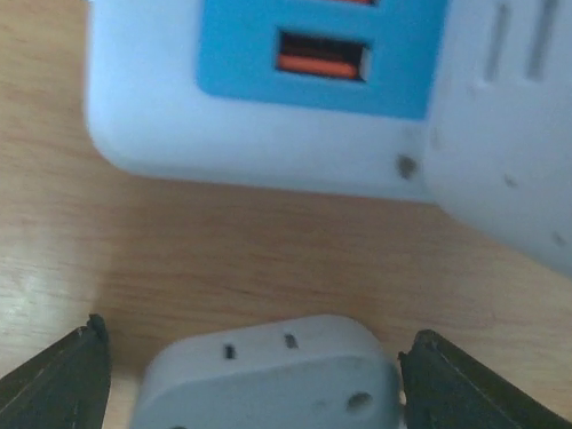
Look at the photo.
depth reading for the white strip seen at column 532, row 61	0.046 m
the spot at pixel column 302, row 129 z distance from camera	0.061 m
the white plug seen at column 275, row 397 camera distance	0.089 m
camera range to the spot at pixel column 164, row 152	0.059 m
